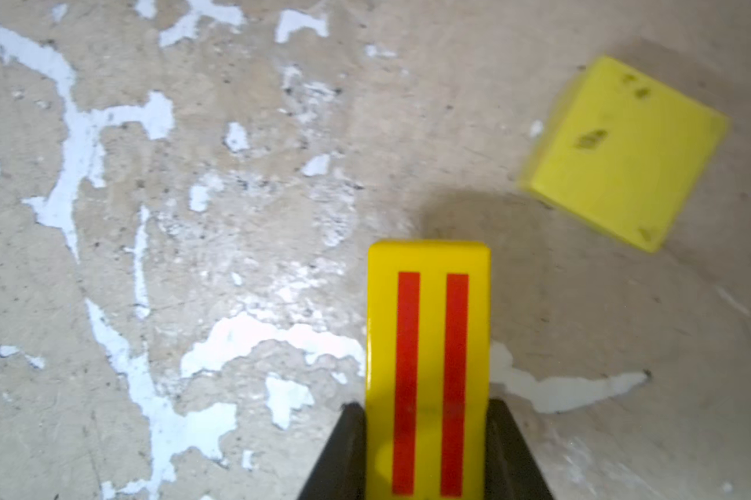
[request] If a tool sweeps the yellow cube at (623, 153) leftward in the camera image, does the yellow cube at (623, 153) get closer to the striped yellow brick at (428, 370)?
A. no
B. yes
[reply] B
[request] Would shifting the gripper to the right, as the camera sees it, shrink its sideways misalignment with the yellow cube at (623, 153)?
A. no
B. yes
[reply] B
